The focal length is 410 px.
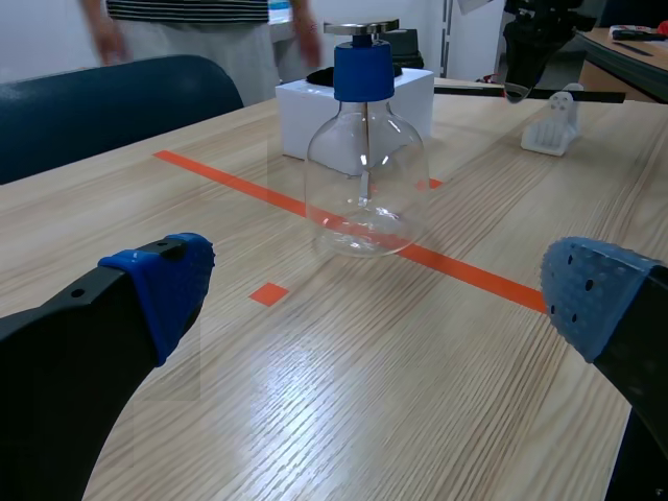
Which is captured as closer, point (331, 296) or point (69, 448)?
point (69, 448)

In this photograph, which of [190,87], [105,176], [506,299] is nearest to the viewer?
[506,299]

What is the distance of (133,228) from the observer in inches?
14.31

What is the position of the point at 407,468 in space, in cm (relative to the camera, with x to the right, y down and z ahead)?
(3.1, 9.2, 17.9)

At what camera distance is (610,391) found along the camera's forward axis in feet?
0.674

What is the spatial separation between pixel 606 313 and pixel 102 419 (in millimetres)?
103

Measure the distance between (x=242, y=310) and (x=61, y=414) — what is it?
204 mm

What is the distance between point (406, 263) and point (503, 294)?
70mm

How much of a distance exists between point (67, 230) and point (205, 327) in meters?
0.207

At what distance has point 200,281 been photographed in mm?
106

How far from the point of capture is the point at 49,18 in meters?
1.467

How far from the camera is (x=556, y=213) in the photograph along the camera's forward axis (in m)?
0.353

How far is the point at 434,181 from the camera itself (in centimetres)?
41.7

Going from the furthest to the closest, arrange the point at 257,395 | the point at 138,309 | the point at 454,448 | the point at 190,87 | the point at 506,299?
1. the point at 190,87
2. the point at 506,299
3. the point at 257,395
4. the point at 454,448
5. the point at 138,309

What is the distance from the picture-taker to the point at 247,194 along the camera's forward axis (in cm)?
41.0

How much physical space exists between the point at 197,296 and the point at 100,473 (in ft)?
0.445

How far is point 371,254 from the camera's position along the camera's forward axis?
0.306 metres

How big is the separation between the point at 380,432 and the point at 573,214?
27.1 cm

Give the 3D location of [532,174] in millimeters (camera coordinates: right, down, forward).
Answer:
(201, -86, 419)

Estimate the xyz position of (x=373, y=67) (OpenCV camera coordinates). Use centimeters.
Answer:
(2.2, -11.8, 25.3)

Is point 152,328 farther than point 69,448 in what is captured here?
Yes

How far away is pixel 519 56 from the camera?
1.447 ft

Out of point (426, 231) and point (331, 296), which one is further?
point (426, 231)
